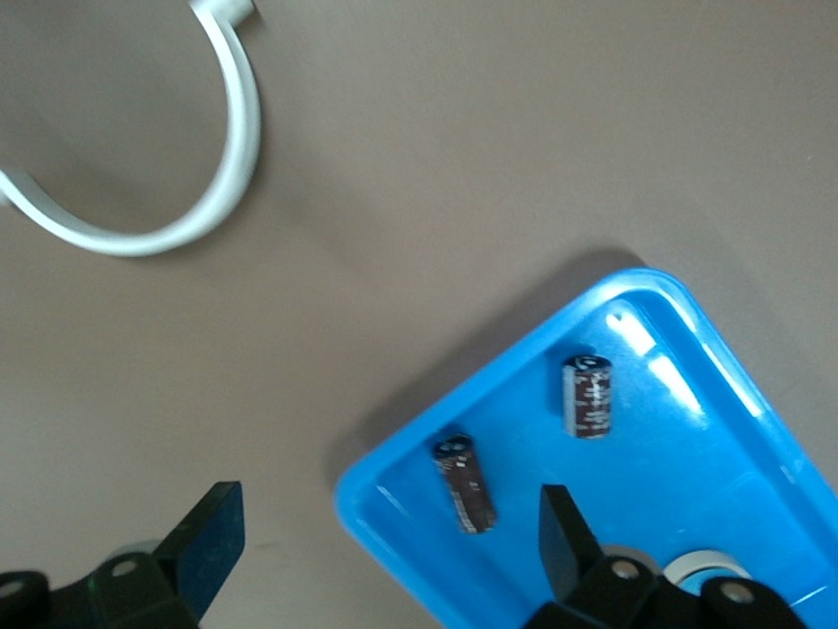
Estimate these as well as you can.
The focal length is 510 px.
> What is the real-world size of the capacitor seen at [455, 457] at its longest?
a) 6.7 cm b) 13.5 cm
a) 6.7 cm
